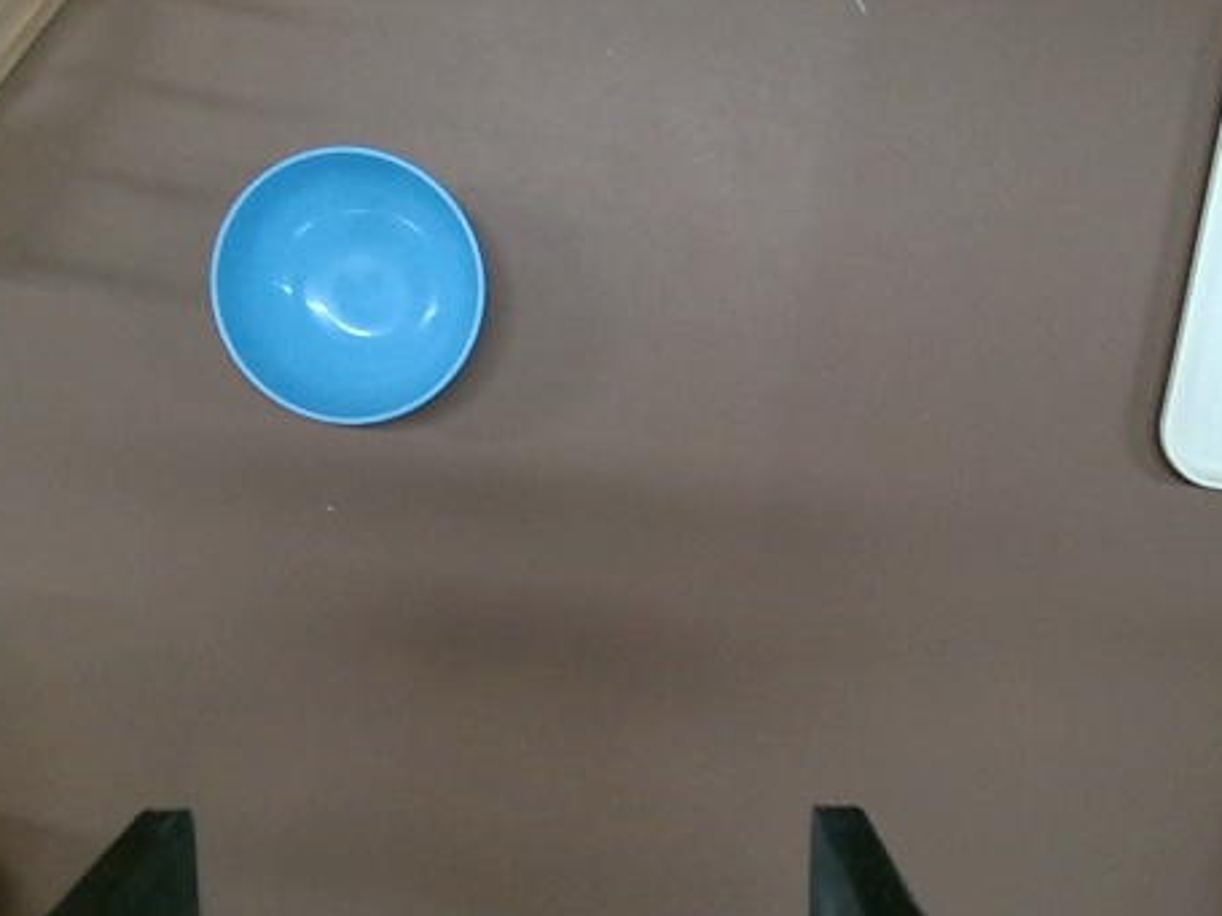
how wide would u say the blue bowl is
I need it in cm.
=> 13.6
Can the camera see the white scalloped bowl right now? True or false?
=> False.
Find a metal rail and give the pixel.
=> Metal rail not visible.
